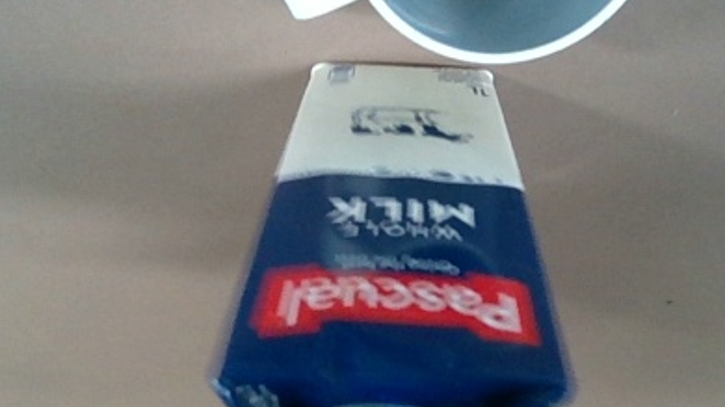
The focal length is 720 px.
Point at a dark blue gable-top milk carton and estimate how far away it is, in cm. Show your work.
Pixel: (389, 374)
Edges: (225, 354), (562, 354)
Size in the image = 562 - 225 = 337 px
Physical size ≈ 6.4 cm
Depth = focal length * physical size / size in the image = 720 * 6.4 / 337 = 13.7 cm
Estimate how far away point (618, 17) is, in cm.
28.8
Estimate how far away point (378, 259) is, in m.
0.16
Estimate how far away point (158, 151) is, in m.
0.32
